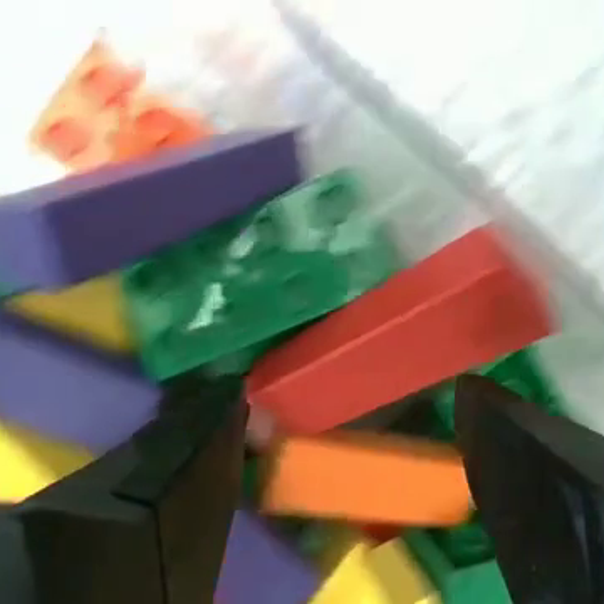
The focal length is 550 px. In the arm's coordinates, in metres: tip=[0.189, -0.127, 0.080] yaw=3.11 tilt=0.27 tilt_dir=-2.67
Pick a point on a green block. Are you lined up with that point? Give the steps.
Green block: at (274, 267)
Going straight down, the gripper lands at: (297, 357)
Error right in the image: about -0.005 m
Error up in the image: about 0.023 m
Image right, in the arm's axes = (cos(yaw), sin(yaw)) = (cos(3.11), sin(3.11)) = (-1.000, 0.032)
Image up, in the arm's axes = (-sin(yaw), cos(yaw)) = (-0.032, -1.000)
Move = error right * image right + error up * image up = -0.005 * (-1.000, 0.032) + 0.023 * (-0.032, -1.000) = (0.004, -0.023) m
Goal = tip + move = (0.189, -0.127) + (0.004, -0.023) = (0.193, -0.150) m
Distance to move = sqrt(0.004^2 + (-0.023)^2) = 0.023 m
Lined up (within 0.02 m)? 0.023 >= 0.02, so no
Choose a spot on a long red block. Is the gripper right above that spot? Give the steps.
Long red block: at (457, 311)
Going straight down, the gripper lands at: (297, 357)
Error right in the image: about 0.032 m
Error up in the image: about 0.016 m
Image right, in the arm's axes = (cos(yaw), sin(yaw)) = (cos(3.11), sin(3.11)) = (-1.000, 0.032)
Image up, in the arm's axes = (-sin(yaw), cos(yaw)) = (-0.032, -1.000)
Move = error right * image right + error up * image up = 0.032 * (-1.000, 0.032) + 0.016 * (-0.032, -1.000) = (-0.033, -0.015) m
Goal = tip + move = (0.189, -0.127) + (-0.033, -0.015) = (0.156, -0.142) m
Distance to move = sqrt((-0.033)^2 + (-0.015)^2) = 0.036 m
Lined up (within 0.02 m)? 0.036 >= 0.02, so no
